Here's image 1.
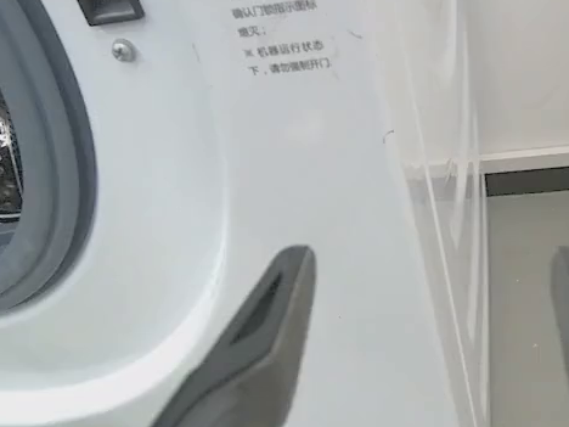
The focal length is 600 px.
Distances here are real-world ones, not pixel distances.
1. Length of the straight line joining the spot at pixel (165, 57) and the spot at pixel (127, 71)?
Roughly 2.0 cm.
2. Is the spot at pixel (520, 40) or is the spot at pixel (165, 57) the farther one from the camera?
It's the spot at pixel (520, 40).
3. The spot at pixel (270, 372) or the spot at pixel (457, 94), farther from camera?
The farther one is the spot at pixel (457, 94).
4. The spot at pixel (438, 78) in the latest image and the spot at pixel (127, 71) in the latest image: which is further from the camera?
The spot at pixel (438, 78) in the latest image sits farther back.
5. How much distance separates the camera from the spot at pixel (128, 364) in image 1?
About 39.3 cm from the camera.
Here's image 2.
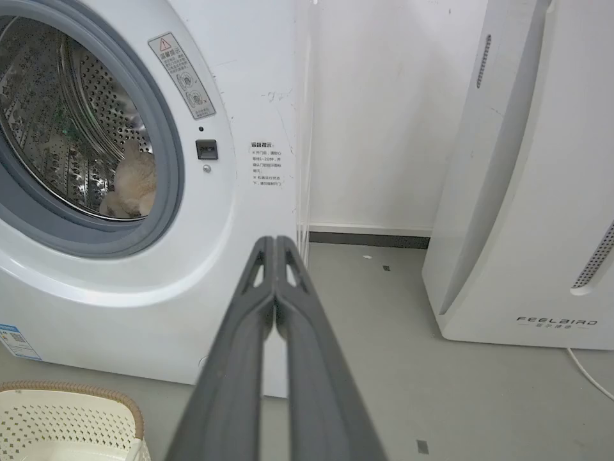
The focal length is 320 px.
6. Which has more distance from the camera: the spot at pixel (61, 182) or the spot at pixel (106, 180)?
The farther one is the spot at pixel (106, 180).
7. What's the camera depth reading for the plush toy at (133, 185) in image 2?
Roughly 58.8 cm.
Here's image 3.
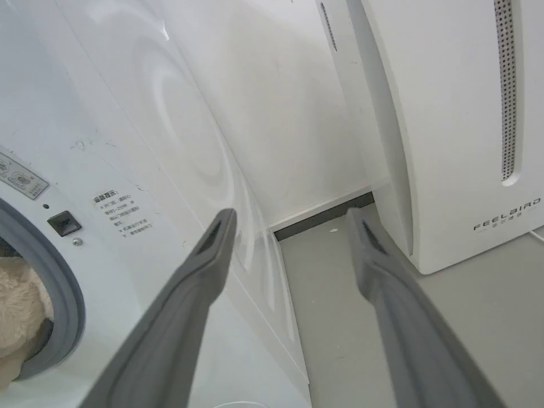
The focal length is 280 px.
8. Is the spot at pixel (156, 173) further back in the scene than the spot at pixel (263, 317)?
No
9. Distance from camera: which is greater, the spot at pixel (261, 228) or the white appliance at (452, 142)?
The spot at pixel (261, 228) is deeper.
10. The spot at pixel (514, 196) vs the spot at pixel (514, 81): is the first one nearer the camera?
No
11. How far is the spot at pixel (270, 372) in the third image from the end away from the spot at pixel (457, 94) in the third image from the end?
About 44.9 cm, straight-line.
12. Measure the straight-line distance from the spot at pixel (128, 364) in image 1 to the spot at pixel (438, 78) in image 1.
Estimated: 26.2 cm.
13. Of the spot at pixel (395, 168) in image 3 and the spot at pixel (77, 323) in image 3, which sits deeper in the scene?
The spot at pixel (395, 168) in image 3, I'd say.
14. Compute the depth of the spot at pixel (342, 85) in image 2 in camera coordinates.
Roughly 76.9 cm from the viewpoint.
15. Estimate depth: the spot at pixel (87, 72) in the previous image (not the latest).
Around 51.8 cm.
